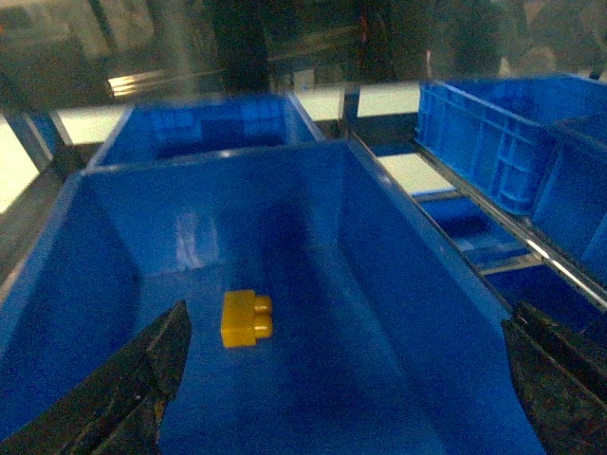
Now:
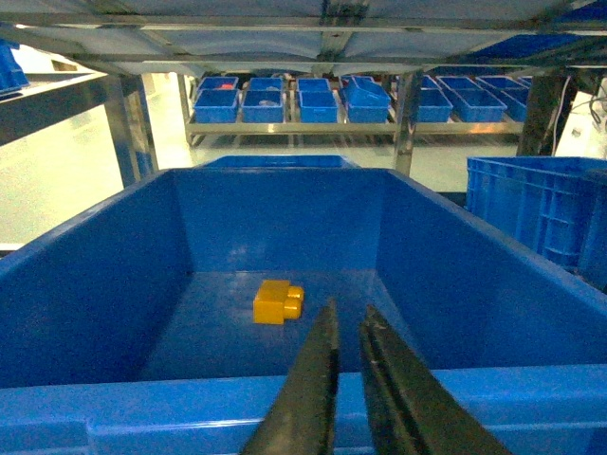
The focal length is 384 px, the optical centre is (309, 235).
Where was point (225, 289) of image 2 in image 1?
[182, 296]
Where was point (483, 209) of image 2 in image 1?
[435, 135]
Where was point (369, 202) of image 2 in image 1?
[327, 180]
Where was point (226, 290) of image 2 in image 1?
[183, 298]
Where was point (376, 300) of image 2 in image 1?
[344, 291]
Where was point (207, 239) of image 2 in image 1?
[147, 242]
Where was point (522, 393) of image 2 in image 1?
out of view
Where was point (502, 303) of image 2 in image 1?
[497, 389]
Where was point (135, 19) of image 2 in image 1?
out of view
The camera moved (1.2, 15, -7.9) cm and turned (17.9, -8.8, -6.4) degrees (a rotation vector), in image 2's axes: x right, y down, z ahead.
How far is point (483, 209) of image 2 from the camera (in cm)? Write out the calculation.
In image 1: (435, 135)
Lens distortion: small
With the camera's turn undone = (435, 135) rotated by (-17.9, 8.8, 6.4) degrees = (504, 273)
Disparity in y = 273 - 209 = 64 px
Pixels from centre = 273 - 235 = 38 px
Depth = (focal length · move down - pixels from centre · move ahead) / disparity = (384 · 15 - 38 · (-7.9)) / 64 = (5760 - (-300.2)) / 64 = 6060.2 / 64 = 94.7 cm
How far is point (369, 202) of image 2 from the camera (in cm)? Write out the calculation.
In image 1: (327, 180)
Lens distortion: small
With the camera's turn undone = (327, 180) rotated by (-17.9, 8.8, 6.4) degrees = (387, 307)
Disparity in y = 307 - 202 = 105 px
Pixels from centre = 307 - 235 = 72 px
Depth = (focal length · move down - pixels from centre · move ahead) / disparity = (384 · 15 - 72 · (-7.9)) / 105 = (5760 - (-568.8)) / 105 = 6328.8 / 105 = 60.3 cm
